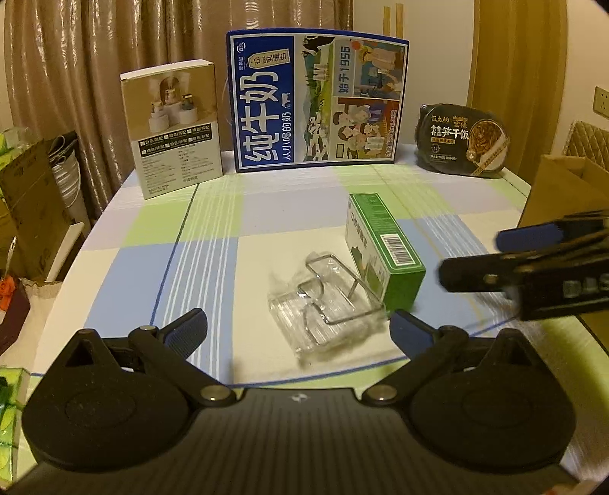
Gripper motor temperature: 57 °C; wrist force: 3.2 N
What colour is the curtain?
shiny brown

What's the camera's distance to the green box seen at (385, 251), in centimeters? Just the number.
20.0

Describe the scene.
A black gripper faces a table with a checked tablecloth. A clear plastic package with bent metal wire and a small green box are in the middle, with a white box, a large blue milk carton pack and a dark food container at the back. A curtain hangs behind the table, and there are cardboard boxes at the sides.

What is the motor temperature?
The gripper motor temperature is 57 °C.

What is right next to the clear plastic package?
a small green box

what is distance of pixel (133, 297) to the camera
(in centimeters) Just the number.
22.7

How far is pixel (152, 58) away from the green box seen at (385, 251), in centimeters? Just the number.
125.6

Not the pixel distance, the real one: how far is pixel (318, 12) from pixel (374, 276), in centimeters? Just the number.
124.6

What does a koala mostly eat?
eucalyptus leaves

